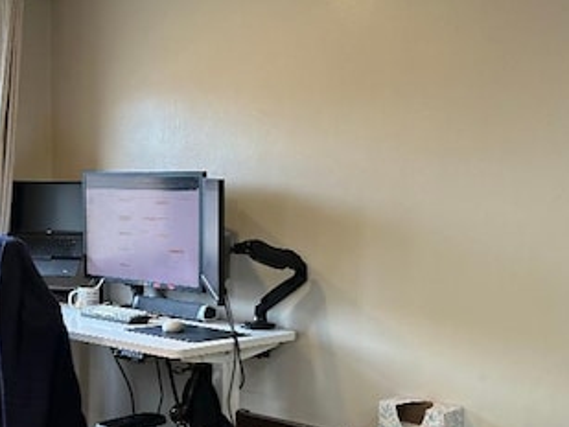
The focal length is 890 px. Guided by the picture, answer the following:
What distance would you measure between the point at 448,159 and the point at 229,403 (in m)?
1.20

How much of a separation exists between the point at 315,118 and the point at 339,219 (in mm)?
346

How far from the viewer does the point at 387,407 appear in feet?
8.77

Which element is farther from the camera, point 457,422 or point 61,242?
point 61,242

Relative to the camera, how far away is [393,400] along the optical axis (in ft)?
8.87

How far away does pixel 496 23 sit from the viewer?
2.59m

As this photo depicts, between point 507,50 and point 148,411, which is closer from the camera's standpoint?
point 507,50

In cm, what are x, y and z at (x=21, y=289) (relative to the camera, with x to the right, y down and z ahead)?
(-72, 21, 240)

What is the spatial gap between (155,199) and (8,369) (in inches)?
35.8

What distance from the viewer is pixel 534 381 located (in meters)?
2.50

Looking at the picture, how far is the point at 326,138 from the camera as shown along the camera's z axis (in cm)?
295

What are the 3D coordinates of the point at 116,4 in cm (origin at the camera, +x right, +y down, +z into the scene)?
(-67, -83, 360)

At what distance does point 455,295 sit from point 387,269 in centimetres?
24

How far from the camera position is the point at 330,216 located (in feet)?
9.63

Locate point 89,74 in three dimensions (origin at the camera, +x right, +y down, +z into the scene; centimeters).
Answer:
(-81, -57, 371)

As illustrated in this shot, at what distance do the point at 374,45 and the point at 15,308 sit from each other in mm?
1351

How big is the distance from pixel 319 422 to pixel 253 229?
0.71m

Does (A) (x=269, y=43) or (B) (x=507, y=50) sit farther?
(A) (x=269, y=43)

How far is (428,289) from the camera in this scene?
2.71m

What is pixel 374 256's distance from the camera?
9.27 ft

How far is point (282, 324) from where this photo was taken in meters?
3.05
